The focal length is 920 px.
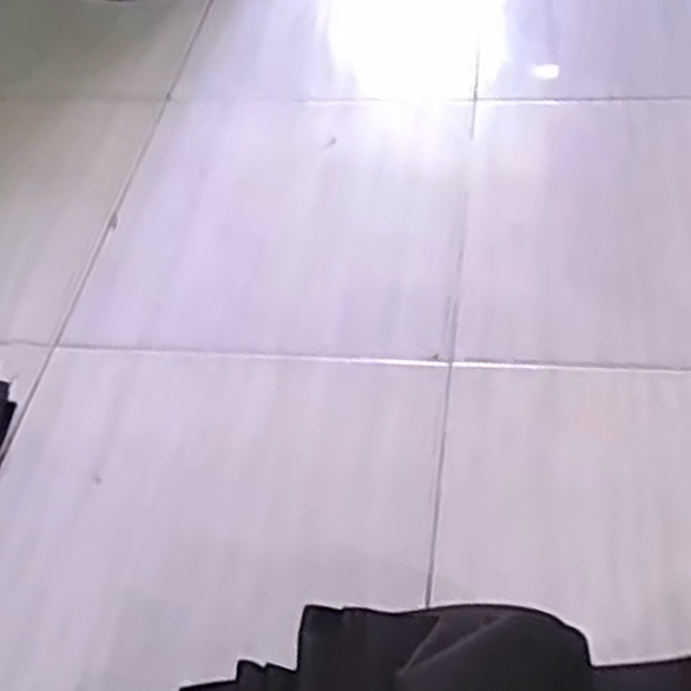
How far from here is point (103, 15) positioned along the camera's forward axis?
1.30m

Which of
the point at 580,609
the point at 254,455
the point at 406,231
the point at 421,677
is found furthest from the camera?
the point at 406,231

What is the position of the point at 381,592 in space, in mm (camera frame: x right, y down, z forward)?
(30, 192, 742)

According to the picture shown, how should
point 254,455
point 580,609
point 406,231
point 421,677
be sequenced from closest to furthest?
point 421,677
point 580,609
point 254,455
point 406,231

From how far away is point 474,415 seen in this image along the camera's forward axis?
817mm

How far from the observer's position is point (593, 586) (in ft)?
2.35

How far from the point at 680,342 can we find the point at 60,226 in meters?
0.64

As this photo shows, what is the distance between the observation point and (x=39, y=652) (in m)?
0.75

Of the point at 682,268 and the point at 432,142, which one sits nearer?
the point at 682,268

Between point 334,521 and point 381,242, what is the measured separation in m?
0.33

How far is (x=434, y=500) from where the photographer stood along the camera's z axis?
2.552ft

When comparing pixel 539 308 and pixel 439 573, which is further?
pixel 539 308

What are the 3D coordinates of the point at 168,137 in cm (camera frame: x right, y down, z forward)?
(-21.4, -25.3, 111.1)

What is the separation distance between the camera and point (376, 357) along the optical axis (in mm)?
881

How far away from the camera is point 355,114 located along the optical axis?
112.2 centimetres

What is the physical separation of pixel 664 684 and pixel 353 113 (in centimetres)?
75.3

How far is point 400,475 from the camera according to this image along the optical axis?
79.6cm

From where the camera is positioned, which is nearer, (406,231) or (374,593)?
(374,593)

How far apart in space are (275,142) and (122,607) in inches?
22.58

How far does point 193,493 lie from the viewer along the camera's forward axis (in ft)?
2.63

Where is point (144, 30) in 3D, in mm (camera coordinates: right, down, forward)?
(-279, -441, 1268)

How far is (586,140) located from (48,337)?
611 millimetres

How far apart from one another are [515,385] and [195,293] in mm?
347
